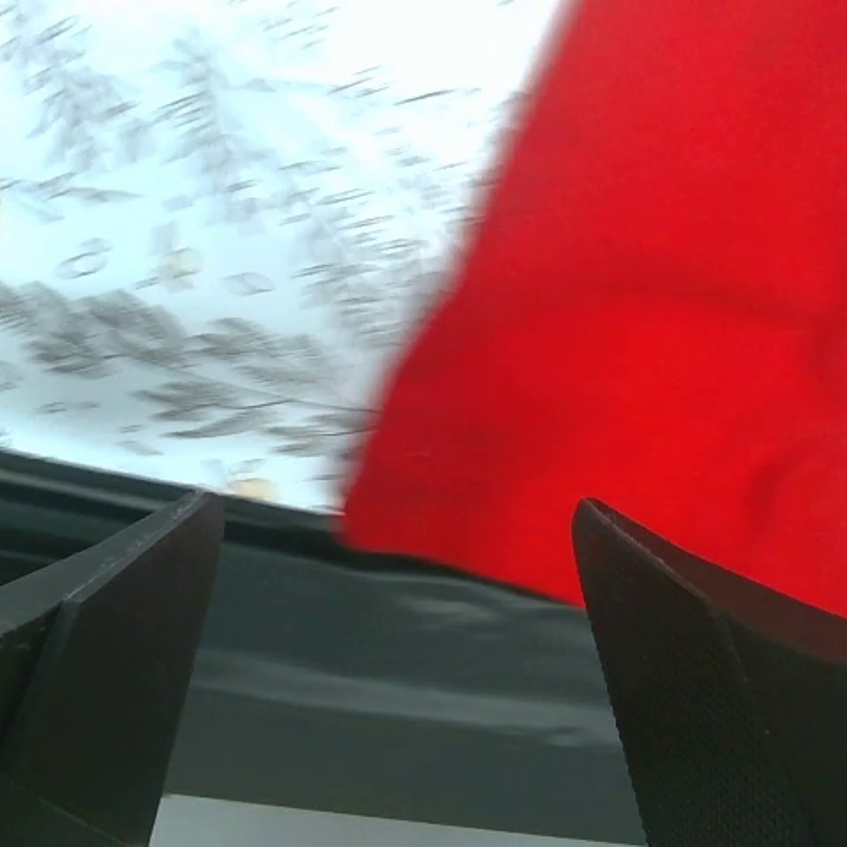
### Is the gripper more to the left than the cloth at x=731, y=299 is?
yes

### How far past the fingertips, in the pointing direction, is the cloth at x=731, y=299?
It's 0.057 m.

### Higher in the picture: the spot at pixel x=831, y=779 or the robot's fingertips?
In the picture, the robot's fingertips appear higher than the spot at pixel x=831, y=779.

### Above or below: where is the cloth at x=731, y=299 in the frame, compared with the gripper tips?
The cloth at x=731, y=299 appears above the gripper tips in the frame.

